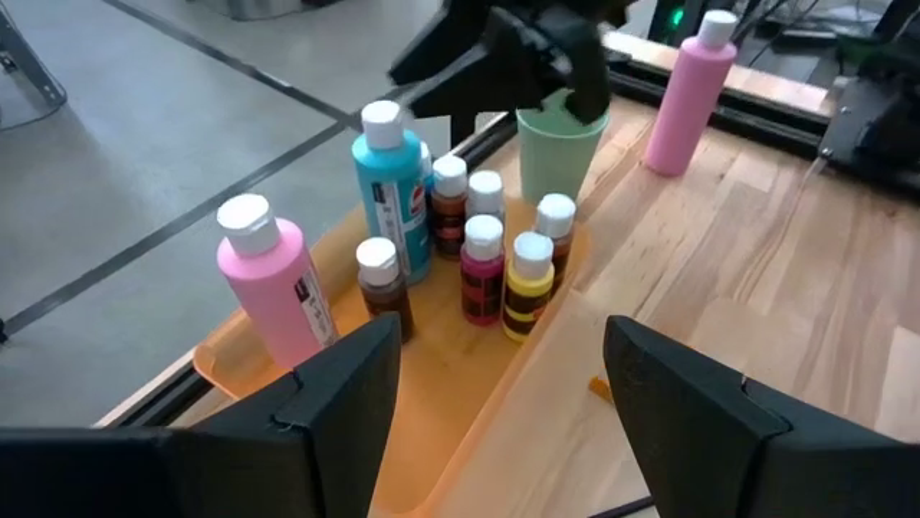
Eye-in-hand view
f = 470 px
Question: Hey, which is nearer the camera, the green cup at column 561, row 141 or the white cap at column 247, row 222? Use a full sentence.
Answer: Between the green cup at column 561, row 141 and the white cap at column 247, row 222, the one that comes first in depth is the white cap.

